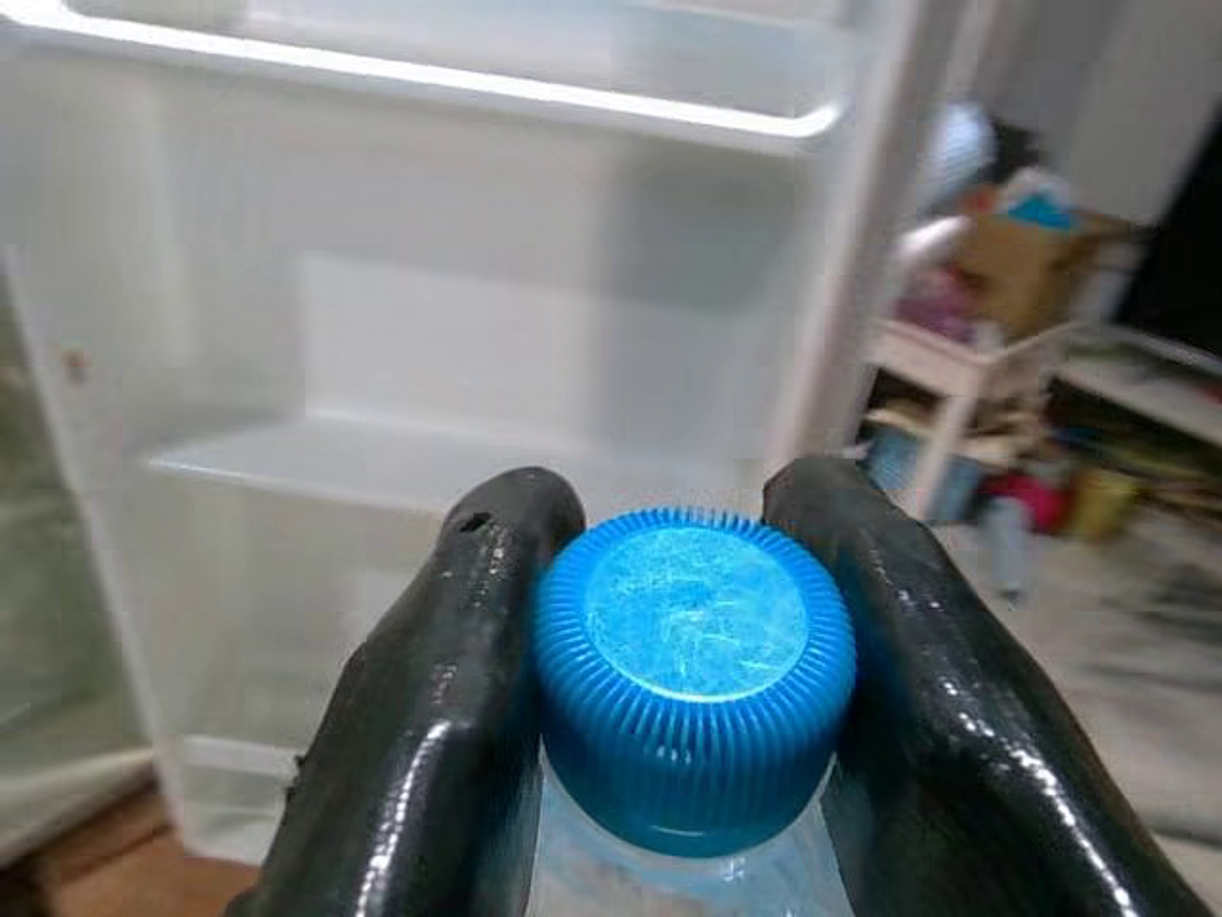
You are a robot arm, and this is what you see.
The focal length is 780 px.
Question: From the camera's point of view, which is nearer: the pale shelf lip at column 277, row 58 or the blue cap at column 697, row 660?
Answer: The blue cap.

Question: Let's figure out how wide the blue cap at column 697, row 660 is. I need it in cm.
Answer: 3cm.

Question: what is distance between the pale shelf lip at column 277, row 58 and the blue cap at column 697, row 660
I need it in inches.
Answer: 13in.

